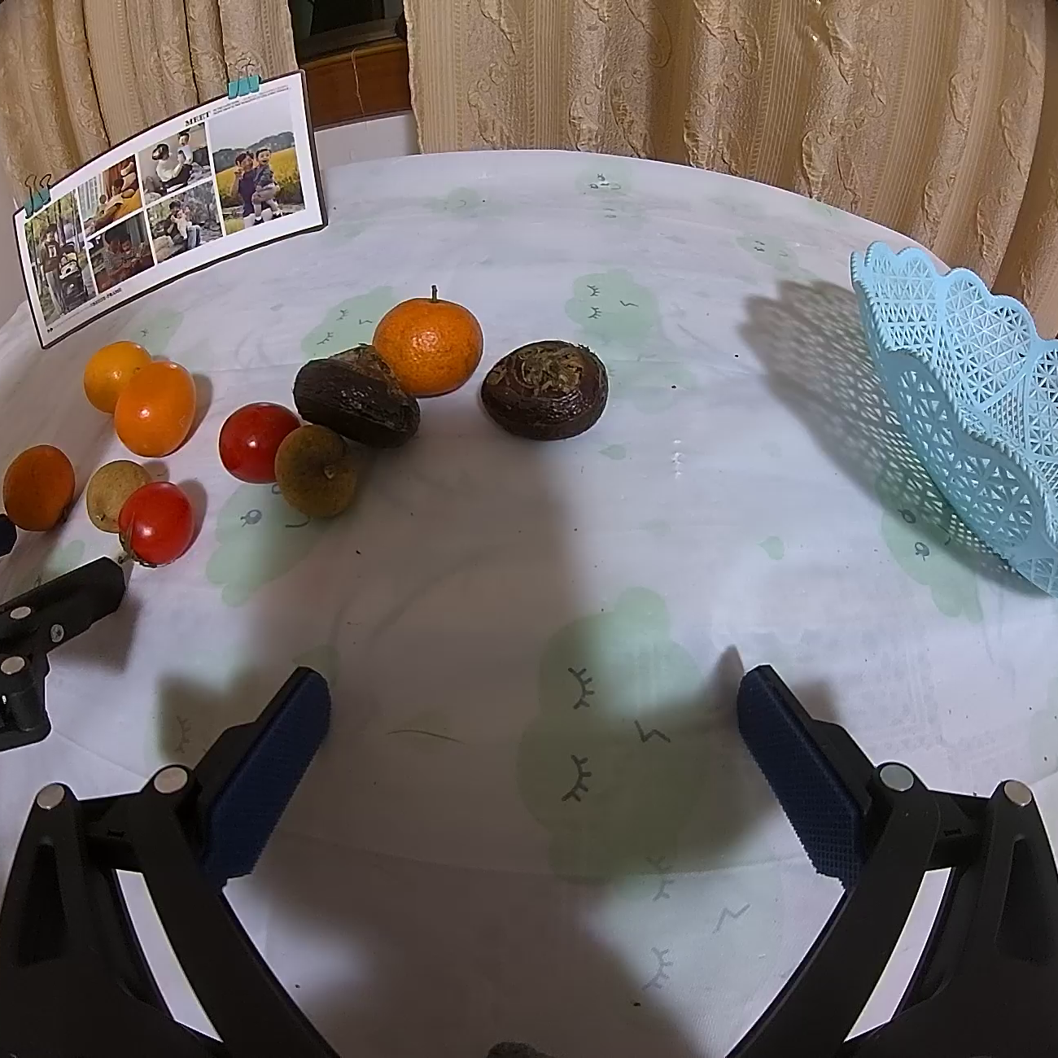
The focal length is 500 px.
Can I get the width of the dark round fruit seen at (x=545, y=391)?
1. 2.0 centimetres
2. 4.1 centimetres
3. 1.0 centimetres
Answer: 2
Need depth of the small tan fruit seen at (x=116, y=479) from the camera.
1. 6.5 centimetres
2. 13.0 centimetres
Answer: 2
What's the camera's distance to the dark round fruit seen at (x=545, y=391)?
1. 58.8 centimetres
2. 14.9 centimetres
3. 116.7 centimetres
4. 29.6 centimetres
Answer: 2
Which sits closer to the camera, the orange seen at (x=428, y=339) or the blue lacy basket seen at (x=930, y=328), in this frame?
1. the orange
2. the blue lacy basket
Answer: 1
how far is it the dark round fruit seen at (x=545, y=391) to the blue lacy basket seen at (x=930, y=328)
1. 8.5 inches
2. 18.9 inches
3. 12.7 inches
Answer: 1
